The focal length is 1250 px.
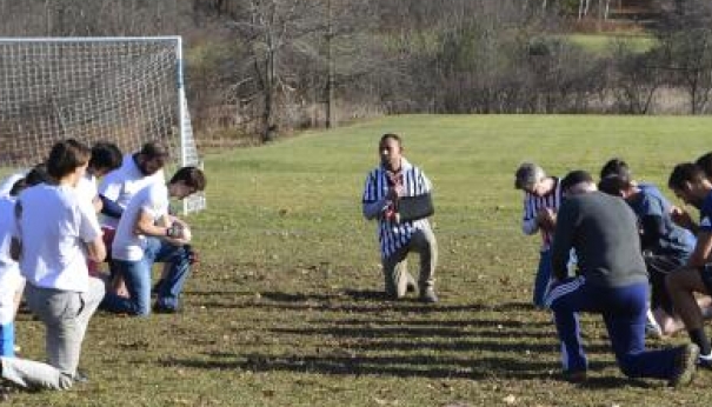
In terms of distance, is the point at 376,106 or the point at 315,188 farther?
the point at 376,106

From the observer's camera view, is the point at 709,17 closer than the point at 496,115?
No

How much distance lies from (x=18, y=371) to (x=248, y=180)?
17.8 metres

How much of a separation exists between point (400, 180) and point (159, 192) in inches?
99.6

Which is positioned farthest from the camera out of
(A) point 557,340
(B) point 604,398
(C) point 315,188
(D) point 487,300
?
(C) point 315,188

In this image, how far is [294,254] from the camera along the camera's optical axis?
52.8 feet

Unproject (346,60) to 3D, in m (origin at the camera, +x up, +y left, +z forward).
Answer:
(5.95, 0.39, 51.94)

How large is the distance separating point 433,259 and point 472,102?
43.9m

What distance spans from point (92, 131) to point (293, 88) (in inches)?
851

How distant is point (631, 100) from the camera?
2191 inches

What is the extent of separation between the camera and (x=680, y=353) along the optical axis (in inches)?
353

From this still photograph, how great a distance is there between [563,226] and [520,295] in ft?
13.4

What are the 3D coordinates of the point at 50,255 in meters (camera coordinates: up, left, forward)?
(-0.37, 2.15, 8.80)

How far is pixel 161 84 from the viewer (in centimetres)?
2850

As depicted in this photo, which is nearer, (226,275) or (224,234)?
(226,275)

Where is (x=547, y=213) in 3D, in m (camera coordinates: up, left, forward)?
(-0.09, -1.78, 11.60)

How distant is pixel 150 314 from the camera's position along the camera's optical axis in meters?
12.1

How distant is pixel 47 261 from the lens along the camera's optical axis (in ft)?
28.9

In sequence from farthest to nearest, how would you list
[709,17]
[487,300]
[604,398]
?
[709,17] > [487,300] > [604,398]

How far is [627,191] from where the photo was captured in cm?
1064

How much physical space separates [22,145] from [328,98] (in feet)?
77.2

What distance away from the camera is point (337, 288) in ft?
44.7

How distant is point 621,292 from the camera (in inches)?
356
